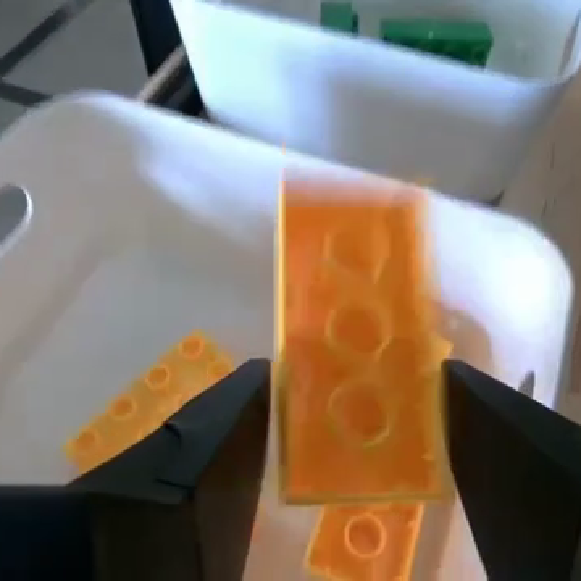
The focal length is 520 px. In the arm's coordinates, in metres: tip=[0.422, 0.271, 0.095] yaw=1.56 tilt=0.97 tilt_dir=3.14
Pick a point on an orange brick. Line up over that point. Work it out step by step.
Orange brick: pixel (357, 363)
Going straight down, the gripper lands at: (363, 386)
Offset right in the image ≈ -0.001 m
Offset up in the image ≈ 0.001 m
Image right, in the arm's axes = (cos(yaw), sin(yaw)) = (cos(1.56), sin(1.56)) = (0.011, 1.000)
Image up, in the arm's axes = (-sin(yaw), cos(yaw)) = (-1.000, 0.011)
Move = offset right × image right + offset up × image up = -0.001 × (0.011, 1.000) + 0.001 × (-1.000, 0.011) = (-0.001, -0.001) m
Target = tip + move = (0.422, 0.271) + (-0.001, -0.001) = (0.421, 0.270) m
Length of the move = √((-0.001)² + (-0.001)²) = 0.001 m
Lined up already (within 0.02 m)? 0.001 < 0.02, so yes
